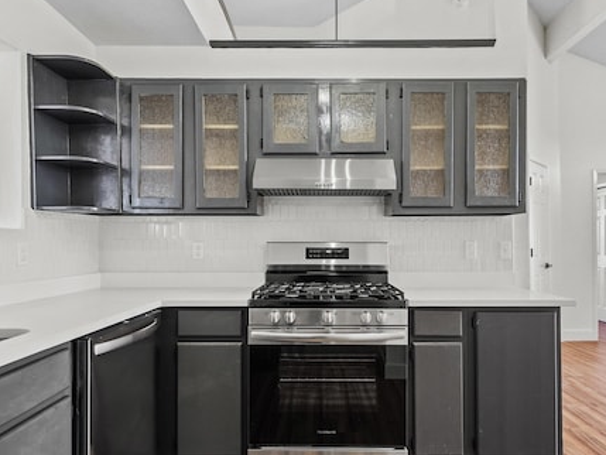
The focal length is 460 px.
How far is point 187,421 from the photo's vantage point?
243 centimetres

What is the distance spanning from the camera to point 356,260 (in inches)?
119

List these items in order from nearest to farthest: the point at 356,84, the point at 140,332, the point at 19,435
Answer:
the point at 19,435
the point at 140,332
the point at 356,84

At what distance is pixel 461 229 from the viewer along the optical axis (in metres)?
3.06

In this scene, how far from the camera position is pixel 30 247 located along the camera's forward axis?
2.55m

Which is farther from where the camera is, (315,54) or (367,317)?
(315,54)

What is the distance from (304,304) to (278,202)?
3.14ft

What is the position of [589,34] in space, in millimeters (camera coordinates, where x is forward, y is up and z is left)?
(5123, 2177, -3245)

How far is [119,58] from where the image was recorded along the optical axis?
10.5 feet

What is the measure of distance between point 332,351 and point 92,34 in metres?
2.46

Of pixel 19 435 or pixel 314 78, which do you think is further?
pixel 314 78

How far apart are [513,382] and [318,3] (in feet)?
9.73

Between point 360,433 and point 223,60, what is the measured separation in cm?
246

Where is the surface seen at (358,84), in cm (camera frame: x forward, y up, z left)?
(281, 87, -34)

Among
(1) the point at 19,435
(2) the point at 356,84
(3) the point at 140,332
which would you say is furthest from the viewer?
(2) the point at 356,84

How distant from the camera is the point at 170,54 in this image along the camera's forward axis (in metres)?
3.18

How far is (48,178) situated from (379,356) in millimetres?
2059

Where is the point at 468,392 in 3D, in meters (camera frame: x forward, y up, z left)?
(2.35, -0.86, -0.86)

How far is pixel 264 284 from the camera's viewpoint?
3.02 m

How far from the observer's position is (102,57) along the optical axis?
3.20 m

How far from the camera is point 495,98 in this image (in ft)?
9.16

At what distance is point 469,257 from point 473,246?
0.08 m

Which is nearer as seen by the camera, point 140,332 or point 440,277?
point 140,332
